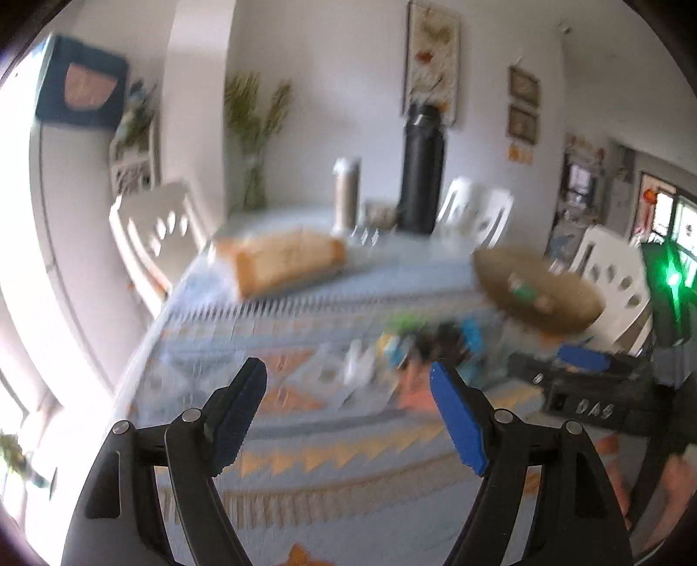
Q1. What is the true 3D distance from the spot at (200, 304) to the spot at (524, 337)? Give it in centimeters. Number only.
A1. 49.7

Q2. Quick check: how far is the spot at (312, 100) from the spot at (282, 483)? Give it in centimeters. Number only.
A2. 110.0

Q3. Give the depth of the spot at (565, 207) relative to the camera. Give it in centimeters. Number only.
A3. 285.4

Q4. Work out which of the spot at (200, 304) and the spot at (390, 215) is closer to the camera.
A4. spot at (200, 304)

Q5. So how far is the spot at (565, 207) from the spot at (390, 215)? Give it in centimeters. Number only.
A5. 397.6

Q6. Is the spot at (282, 483) in excess of 6.6 centimetres from the lens? Return a boolean.
A6. True

